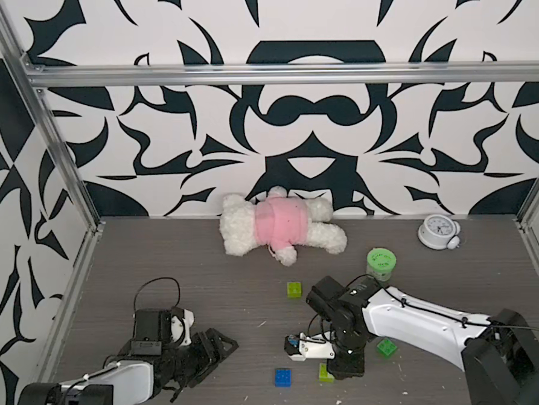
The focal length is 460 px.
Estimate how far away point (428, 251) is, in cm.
115.8
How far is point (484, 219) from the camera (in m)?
1.25
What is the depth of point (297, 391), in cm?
93.1
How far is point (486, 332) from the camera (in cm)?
54.9
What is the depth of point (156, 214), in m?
1.27
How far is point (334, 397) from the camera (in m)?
0.92
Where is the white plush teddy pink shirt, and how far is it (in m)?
(282, 223), 1.096 m
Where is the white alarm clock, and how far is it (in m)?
(436, 231), 1.159 m
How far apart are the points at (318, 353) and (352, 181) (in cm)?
53.0
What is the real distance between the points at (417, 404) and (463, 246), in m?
0.45
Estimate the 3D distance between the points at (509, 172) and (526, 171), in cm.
3.8
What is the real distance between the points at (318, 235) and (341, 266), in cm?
9.6
